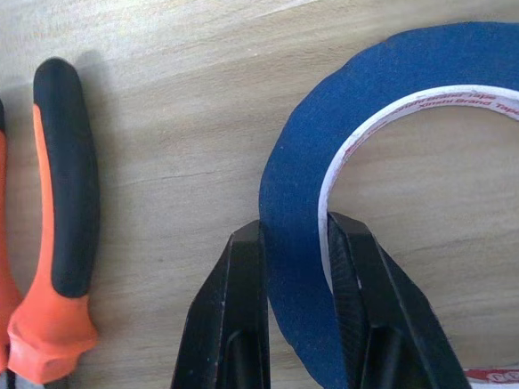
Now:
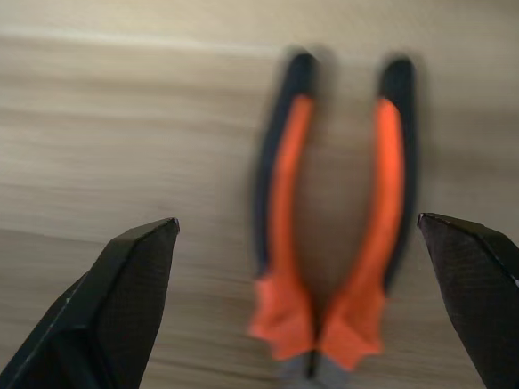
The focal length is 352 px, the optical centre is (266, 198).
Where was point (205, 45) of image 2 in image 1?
out of view
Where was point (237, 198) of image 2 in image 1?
out of view
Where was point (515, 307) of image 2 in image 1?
on the gripper
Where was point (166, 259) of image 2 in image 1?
on the gripper
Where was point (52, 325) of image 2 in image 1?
on the gripper
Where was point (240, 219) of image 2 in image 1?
out of view
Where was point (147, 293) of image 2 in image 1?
on the gripper
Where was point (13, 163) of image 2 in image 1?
out of view
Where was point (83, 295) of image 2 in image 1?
on the gripper
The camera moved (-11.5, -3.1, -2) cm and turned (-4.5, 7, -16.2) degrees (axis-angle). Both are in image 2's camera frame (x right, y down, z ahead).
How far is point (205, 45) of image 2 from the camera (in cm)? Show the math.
Match in image 1: out of view, so can't triangulate
Depth ~ 14.2 cm
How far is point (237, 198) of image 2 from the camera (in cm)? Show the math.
Match in image 1: out of view, so can't triangulate
Depth ~ 13.9 cm
